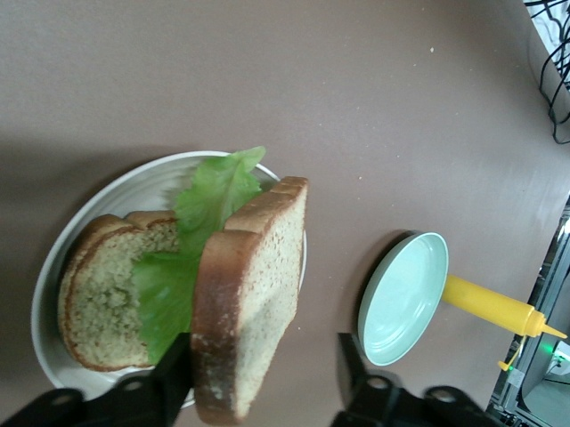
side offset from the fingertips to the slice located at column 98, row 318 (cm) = 10 to the left
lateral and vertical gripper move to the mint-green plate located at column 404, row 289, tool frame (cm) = 18 to the right; 8 down
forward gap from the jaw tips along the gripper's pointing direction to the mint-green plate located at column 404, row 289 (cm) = 35
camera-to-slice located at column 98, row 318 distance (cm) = 21
